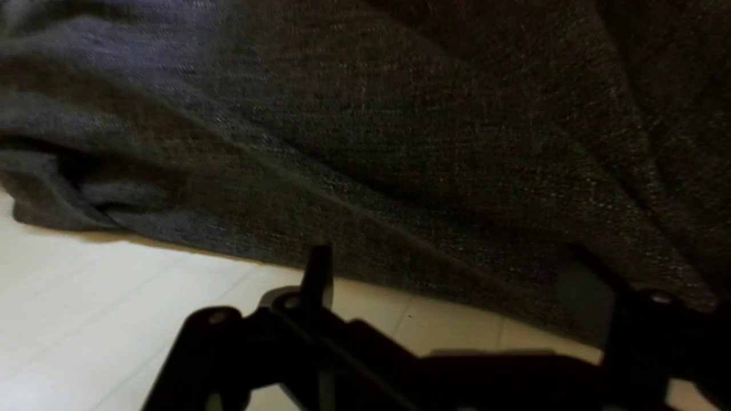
**What's the depth of the spot at (x=326, y=373) in this frame?**
approx. 9.7 centimetres

